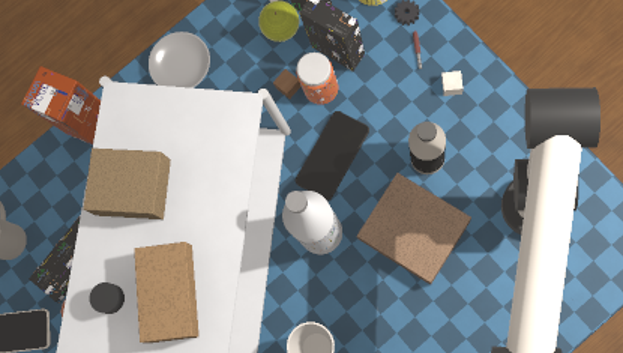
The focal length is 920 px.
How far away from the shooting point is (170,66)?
5.576ft

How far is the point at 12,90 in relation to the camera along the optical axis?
2.675 meters

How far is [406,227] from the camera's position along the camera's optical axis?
1544 millimetres

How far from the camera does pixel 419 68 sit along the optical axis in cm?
163.4

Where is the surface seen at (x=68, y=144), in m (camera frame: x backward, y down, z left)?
(-1.698, -0.058, 0.448)

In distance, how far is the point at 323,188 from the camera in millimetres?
1610

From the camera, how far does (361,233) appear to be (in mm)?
1552

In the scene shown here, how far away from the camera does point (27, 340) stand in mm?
1622

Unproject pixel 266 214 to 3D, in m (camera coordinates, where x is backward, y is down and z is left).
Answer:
(-1.615, 0.066, 0.079)

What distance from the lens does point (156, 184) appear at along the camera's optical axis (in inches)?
53.54

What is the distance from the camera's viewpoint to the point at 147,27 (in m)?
2.662
